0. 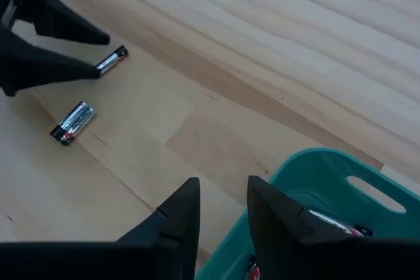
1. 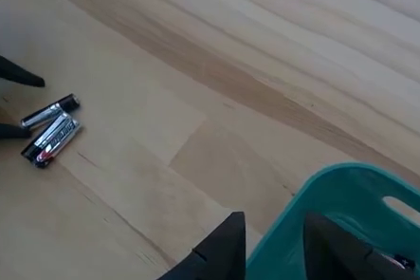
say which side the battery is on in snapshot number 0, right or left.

left

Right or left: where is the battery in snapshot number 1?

left

